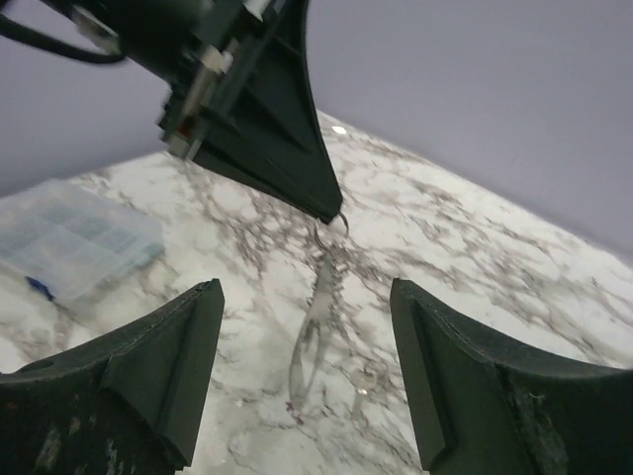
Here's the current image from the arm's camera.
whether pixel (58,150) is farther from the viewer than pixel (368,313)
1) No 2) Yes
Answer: 2)
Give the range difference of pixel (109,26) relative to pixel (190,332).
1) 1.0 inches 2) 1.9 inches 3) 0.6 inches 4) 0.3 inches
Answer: 2)
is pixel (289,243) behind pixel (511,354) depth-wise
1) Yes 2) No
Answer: 1)
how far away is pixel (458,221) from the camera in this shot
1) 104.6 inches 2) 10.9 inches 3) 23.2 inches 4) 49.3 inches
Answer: 3)
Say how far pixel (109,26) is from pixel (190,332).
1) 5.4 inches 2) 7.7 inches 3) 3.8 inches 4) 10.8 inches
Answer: 1)
